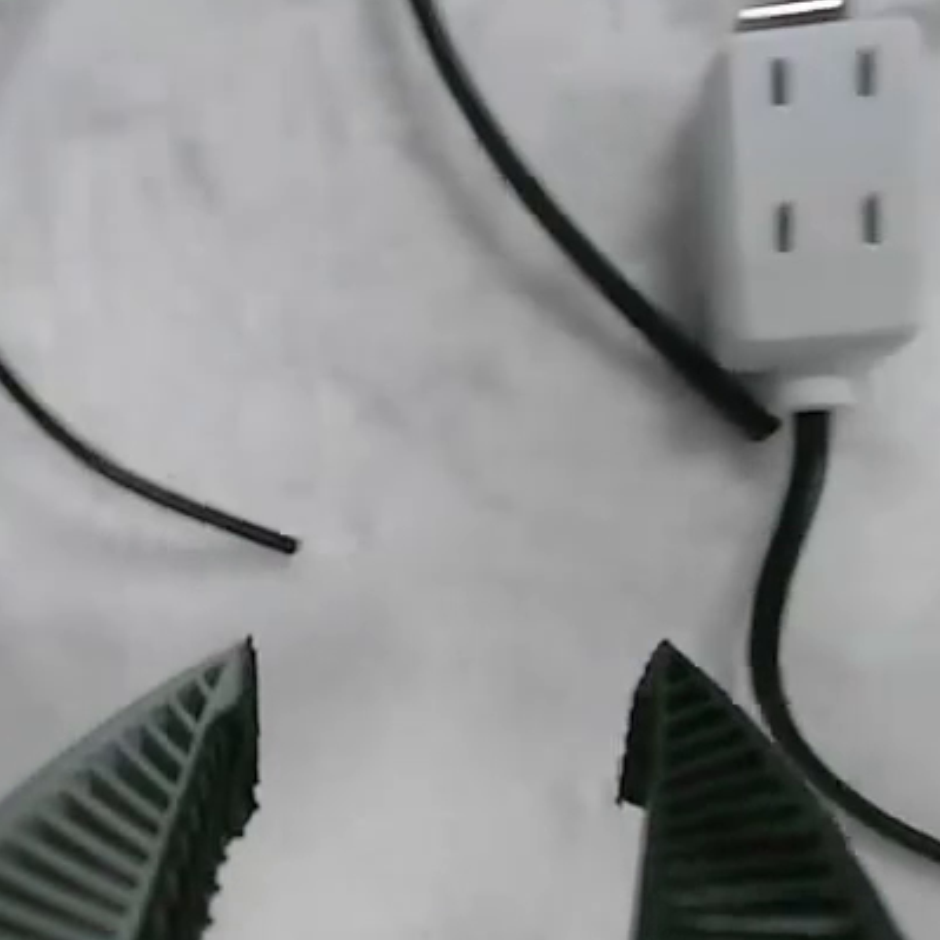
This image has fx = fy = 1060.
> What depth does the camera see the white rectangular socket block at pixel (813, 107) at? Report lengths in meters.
0.160 meters
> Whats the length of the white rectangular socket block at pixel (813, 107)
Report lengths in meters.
0.053 meters
